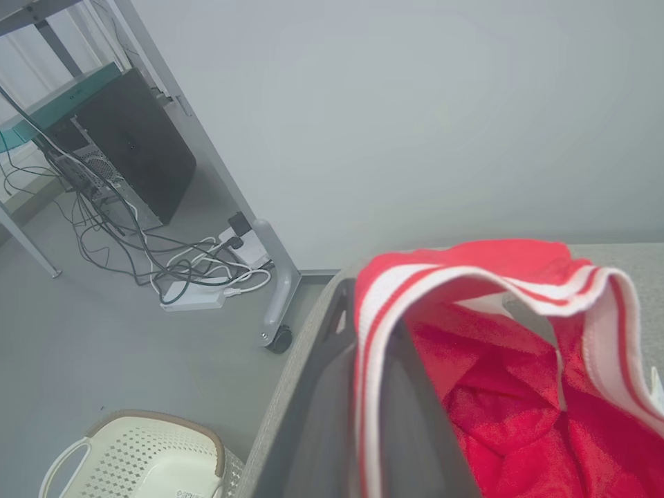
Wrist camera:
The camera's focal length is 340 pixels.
- What's the camera depth reading for the dark computer tower at 133,145 (mm)? Answer in a sentence.
- The z-distance from the camera to the dark computer tower at 133,145 is 1245 millimeters.
- what depth is the spot at pixel 12,279 at
In mm, please. Answer in a sentence.
- The spot at pixel 12,279 lies at roughly 1384 millimeters from the camera.
- Judging by depth only, is the spot at pixel 390,29 nearer to the viewer than the cream basket at 133,450?
- Yep.
- Which is more close to camera, the castor at 280,340 or the spot at pixel 498,118? Answer in a sentence.
- Of the spot at pixel 498,118 and the castor at 280,340, the one nearer the lens is the spot at pixel 498,118.
